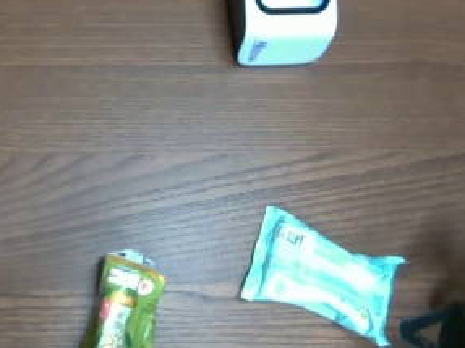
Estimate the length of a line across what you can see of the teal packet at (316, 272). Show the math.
True size ≈ 12.9 cm
Edges: (255, 252), (391, 298)
Apparent size = sqrt((391 - 255)^2 + (298 - 252)^2) = 144 px
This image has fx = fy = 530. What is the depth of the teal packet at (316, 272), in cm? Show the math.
Distance from the camera = focal length * true size / apparent size = 530 * 12.9 / 144 = 47.5 cm
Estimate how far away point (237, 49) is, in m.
0.513
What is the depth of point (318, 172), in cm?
50.8
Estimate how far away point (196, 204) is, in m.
0.484
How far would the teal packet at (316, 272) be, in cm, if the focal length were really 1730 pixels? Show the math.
Distance from the camera = focal length * true size / apparent size = 1730 * 12.9 / 144 = 155.0 cm
